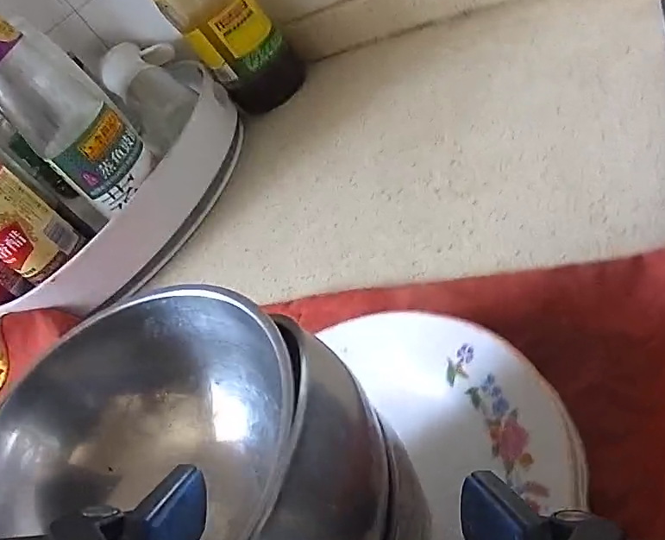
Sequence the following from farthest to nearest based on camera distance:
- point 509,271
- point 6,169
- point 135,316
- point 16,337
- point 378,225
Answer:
point 16,337
point 6,169
point 378,225
point 509,271
point 135,316

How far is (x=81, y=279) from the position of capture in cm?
44.3

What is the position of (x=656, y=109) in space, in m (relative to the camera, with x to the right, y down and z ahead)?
(0.169, -0.088, 0.299)

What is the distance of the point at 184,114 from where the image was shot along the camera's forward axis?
1.617ft

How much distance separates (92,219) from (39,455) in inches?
12.89

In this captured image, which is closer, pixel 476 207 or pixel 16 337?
pixel 476 207

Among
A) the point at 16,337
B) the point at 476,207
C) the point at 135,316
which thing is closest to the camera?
the point at 135,316

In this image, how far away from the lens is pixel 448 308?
28.2cm

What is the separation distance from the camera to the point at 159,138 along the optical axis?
1.607 ft

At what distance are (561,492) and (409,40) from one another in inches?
16.68

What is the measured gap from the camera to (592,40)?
0.371m

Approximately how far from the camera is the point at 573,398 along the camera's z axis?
0.712ft

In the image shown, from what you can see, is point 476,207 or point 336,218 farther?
point 336,218

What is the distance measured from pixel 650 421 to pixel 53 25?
0.693 metres

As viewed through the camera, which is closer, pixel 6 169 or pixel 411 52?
pixel 6 169

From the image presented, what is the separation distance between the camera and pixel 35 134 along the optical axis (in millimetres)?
408

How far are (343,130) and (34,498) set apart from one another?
34.9cm

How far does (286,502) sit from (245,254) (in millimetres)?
321

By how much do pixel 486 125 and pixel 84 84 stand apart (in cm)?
27.8

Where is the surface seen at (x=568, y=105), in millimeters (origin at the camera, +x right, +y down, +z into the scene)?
(134, -96, 340)

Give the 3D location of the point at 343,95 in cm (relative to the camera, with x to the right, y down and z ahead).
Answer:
(0.9, -14.0, 49.8)

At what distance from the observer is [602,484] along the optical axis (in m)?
0.184

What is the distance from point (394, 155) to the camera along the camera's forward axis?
0.400m
